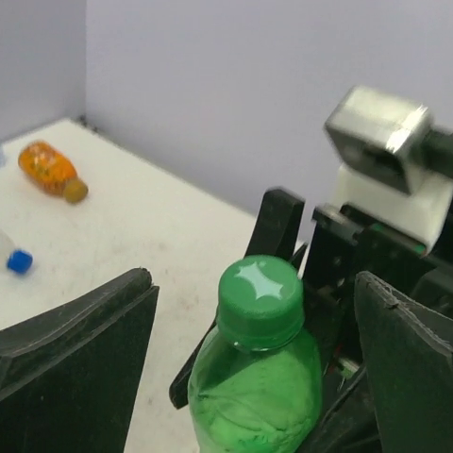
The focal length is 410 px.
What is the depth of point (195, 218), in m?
0.76
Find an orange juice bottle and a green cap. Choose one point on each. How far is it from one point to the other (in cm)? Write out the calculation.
Orange juice bottle: pixel (43, 164), depth: about 67.3 cm
Green cap: pixel (260, 292), depth: about 13.9 cm
Offset in the image plane: about 39.0 cm
Depth offset = 67.3 - 13.9 = 53.4 cm
Straight-line distance = sqrt(offset in the image plane^2 + depth offset^2) = sqrt(39.0^2 + 53.4^2) = 66.1 cm
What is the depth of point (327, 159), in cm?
74.0
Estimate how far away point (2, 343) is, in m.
0.08
